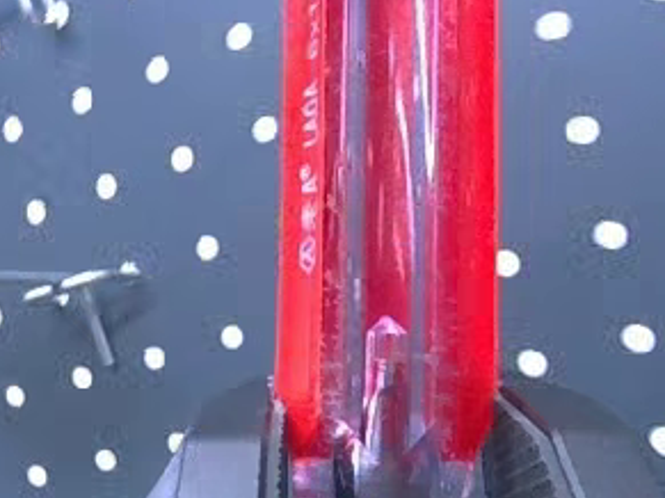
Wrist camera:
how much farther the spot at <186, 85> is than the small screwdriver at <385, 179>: 135 millimeters
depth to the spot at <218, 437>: 83 millimeters
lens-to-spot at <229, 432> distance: 84 millimeters
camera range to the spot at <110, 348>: 238 millimeters
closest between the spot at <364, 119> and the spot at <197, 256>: The spot at <364, 119>
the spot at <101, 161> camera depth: 236 millimeters
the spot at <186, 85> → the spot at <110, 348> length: 72 millimeters
